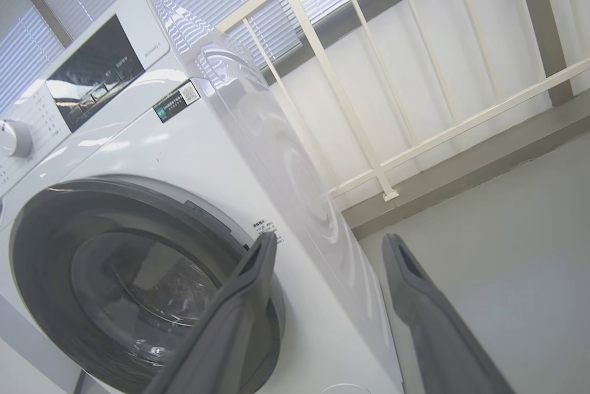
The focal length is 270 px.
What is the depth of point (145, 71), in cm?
34.4
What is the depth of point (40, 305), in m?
0.45
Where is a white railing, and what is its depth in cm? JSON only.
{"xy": [436, 137], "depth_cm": 111.6}
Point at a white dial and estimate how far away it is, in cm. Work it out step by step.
Position in the image: (15, 138)
Endpoints: (15, 120), (15, 157)
Apparent size = 157 - 120 = 37 px
Actual size: about 5.3 cm
Distance = focal length * actual size / apparent size = 270 * 5.3 / 37 = 38.7 cm
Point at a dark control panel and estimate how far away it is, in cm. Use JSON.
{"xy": [93, 71], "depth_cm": 35.1}
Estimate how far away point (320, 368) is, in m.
0.49
